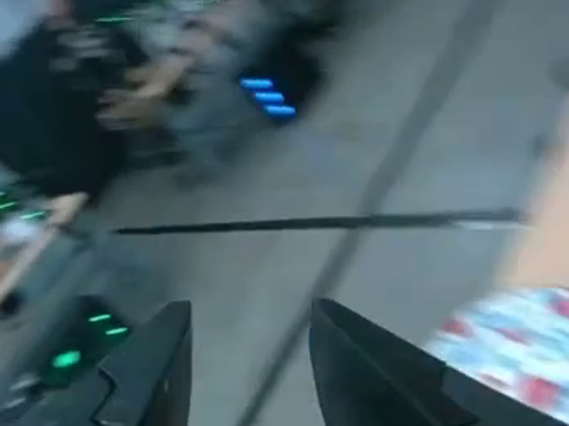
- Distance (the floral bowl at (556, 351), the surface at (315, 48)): 4.10 meters
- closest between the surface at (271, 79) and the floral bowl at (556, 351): the floral bowl at (556, 351)
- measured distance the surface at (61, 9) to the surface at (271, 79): 1.46 meters
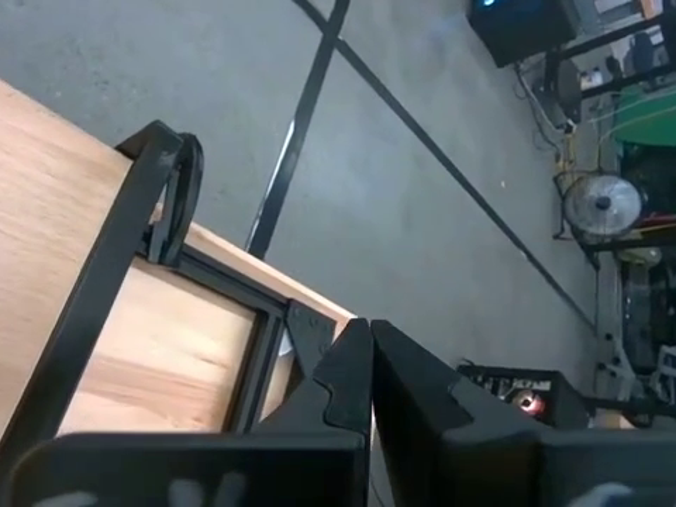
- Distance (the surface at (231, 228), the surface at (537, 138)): 2.84 meters
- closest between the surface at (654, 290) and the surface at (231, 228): the surface at (231, 228)
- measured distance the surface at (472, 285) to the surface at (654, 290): 2.73 meters
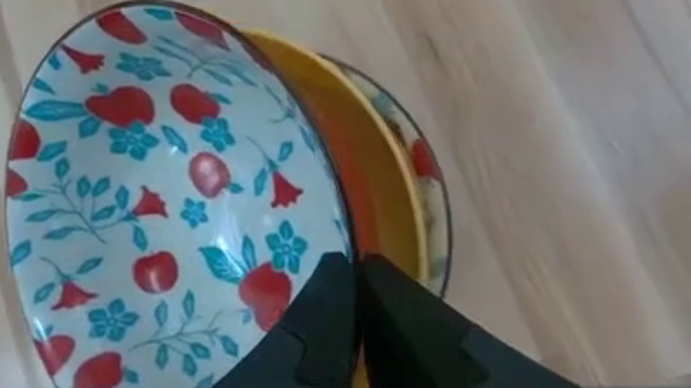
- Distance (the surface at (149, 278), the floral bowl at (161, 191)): 0.03 meters
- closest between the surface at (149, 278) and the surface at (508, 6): the surface at (149, 278)
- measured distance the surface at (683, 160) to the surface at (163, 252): 0.18 meters
